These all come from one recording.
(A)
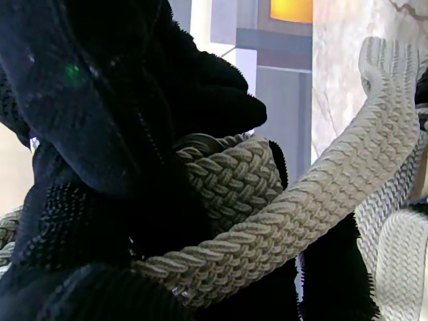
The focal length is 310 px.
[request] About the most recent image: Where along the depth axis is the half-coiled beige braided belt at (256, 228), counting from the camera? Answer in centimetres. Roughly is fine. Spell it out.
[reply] eight centimetres
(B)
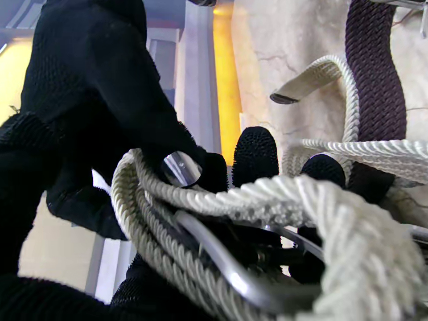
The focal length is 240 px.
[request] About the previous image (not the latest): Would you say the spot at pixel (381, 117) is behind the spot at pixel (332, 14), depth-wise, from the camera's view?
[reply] nope
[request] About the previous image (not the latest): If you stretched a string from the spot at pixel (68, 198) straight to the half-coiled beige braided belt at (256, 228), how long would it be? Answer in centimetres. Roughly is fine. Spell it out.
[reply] five centimetres
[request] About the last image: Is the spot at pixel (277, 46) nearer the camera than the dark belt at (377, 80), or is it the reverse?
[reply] the dark belt at (377, 80)
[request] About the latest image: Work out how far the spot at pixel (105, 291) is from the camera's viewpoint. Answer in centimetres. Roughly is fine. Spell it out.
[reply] thirty-six centimetres
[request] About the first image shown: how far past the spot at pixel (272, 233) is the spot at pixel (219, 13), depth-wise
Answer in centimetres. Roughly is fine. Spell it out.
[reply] thirty-seven centimetres
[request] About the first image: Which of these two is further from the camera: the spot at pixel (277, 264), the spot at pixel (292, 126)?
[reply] the spot at pixel (292, 126)
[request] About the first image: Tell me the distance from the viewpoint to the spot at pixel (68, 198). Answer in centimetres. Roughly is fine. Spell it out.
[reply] seven centimetres
